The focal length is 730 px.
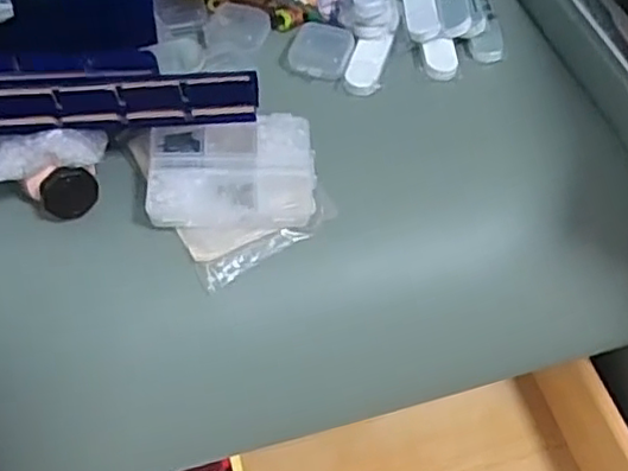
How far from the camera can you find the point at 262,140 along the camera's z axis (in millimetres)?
378

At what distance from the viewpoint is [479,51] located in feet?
1.469

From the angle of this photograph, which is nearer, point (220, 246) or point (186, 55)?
point (220, 246)

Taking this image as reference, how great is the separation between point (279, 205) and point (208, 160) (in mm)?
43

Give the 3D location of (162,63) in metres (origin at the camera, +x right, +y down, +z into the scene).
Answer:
(-0.081, -0.092, 0.394)

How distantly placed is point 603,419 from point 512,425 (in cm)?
7.6

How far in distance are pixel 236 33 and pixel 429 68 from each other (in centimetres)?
12.0

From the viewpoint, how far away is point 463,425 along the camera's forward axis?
511 mm

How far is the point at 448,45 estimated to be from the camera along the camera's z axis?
0.446 meters

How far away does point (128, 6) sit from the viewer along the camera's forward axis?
16.20 inches

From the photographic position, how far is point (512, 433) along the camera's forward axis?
0.502m

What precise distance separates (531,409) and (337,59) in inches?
11.02

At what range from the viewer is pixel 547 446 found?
1.639ft

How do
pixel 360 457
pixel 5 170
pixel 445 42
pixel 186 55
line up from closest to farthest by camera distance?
pixel 5 170, pixel 186 55, pixel 445 42, pixel 360 457

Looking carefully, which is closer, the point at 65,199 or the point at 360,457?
the point at 65,199

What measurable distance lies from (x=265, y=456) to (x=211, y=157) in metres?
0.221

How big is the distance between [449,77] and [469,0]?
57 millimetres

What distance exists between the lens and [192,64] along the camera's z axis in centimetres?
39.8

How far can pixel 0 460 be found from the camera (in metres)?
0.365

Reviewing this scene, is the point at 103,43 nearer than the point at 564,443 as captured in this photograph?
Yes

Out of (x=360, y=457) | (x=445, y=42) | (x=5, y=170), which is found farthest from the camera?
(x=360, y=457)

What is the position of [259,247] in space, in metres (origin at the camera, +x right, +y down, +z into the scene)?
(-0.027, 0.006, 0.367)

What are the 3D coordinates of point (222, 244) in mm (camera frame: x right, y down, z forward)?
(-45, 5, 360)
